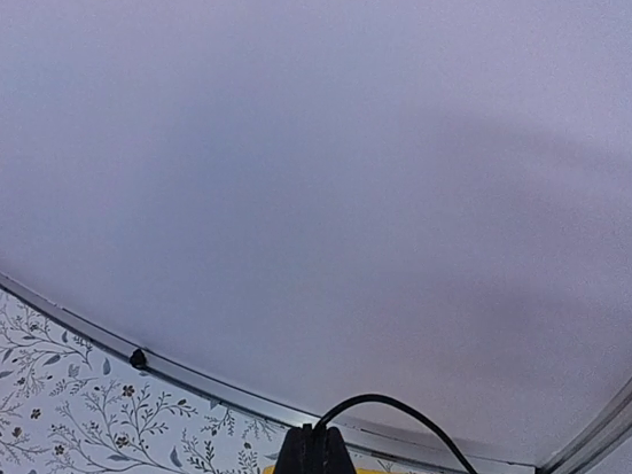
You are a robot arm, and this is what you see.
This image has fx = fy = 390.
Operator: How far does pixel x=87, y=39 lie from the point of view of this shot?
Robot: 25.0 cm
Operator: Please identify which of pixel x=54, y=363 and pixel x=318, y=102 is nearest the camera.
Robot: Pixel x=318, y=102
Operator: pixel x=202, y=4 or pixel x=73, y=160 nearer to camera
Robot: Pixel x=202, y=4
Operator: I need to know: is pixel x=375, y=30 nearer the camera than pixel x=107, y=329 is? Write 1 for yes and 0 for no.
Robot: 1
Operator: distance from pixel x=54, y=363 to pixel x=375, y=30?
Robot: 58.3 cm
